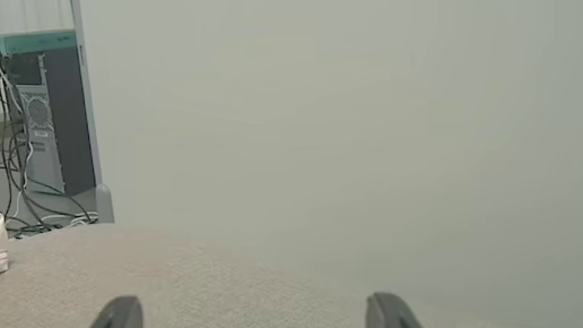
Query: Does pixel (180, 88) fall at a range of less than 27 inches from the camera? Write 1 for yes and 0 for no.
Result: 0
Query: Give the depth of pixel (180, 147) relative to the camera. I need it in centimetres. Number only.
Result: 94.7
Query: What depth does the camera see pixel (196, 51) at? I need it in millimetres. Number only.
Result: 874
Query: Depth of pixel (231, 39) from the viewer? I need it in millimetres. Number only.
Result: 825
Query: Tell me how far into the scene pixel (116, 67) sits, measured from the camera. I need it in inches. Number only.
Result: 39.5
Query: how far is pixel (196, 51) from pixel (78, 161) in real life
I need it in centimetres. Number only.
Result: 118.3
